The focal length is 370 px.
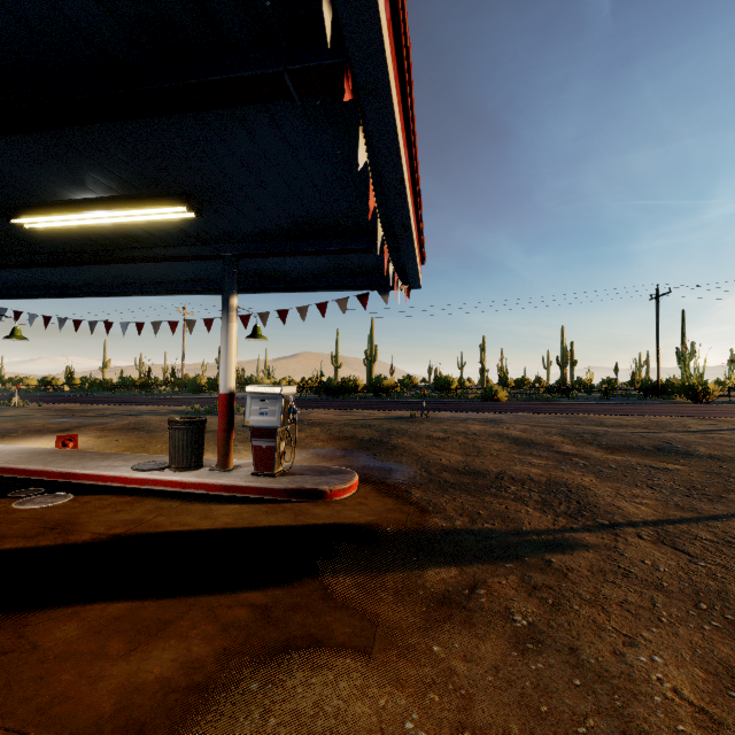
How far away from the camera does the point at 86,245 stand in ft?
22.8

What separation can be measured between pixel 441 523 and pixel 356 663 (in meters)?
2.60

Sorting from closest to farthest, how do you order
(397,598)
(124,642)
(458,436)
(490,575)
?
1. (124,642)
2. (397,598)
3. (490,575)
4. (458,436)

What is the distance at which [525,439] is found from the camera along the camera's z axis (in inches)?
401

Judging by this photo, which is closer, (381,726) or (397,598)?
(381,726)

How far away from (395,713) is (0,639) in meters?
2.87

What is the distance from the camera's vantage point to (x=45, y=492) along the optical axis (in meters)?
5.80

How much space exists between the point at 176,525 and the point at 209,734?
311 centimetres

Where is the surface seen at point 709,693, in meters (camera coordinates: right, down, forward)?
(2.10, 2.00, 2.26)

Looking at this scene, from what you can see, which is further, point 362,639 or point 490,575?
point 490,575

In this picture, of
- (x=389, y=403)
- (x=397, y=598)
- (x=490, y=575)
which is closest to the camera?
(x=397, y=598)

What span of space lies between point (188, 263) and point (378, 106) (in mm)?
6432

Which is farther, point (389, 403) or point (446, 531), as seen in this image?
point (389, 403)

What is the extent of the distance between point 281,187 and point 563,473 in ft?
23.0

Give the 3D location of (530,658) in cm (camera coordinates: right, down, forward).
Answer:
(112, 200, 253)

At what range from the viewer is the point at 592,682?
232 centimetres

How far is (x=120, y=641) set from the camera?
102 inches

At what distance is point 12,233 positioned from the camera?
6438 millimetres

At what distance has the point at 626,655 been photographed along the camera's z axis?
2.53 meters

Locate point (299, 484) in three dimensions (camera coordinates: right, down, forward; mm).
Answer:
(-1083, 1847, 5824)

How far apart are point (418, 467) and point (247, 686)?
5599 mm

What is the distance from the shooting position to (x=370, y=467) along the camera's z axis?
25.4 ft

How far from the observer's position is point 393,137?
3.23 meters
